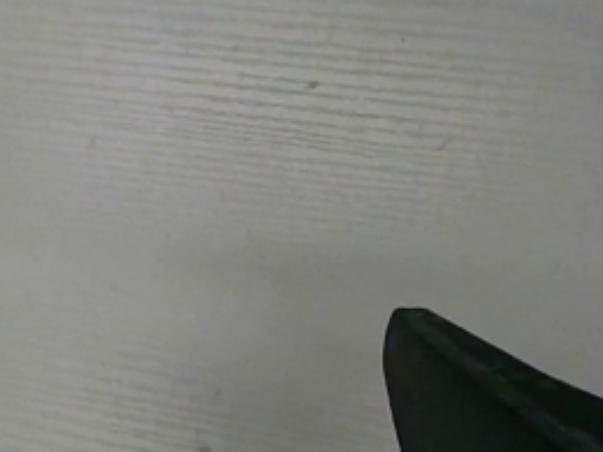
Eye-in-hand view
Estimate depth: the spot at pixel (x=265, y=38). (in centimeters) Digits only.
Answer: 29.6
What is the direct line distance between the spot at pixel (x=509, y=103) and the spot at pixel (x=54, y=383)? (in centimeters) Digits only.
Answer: 17.3
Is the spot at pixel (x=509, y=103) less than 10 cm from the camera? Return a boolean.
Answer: False
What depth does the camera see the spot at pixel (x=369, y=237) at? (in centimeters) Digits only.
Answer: 29.7
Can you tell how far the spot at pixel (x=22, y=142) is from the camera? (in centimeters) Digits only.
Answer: 29.7
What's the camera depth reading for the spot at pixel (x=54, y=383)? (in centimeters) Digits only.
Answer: 29.8
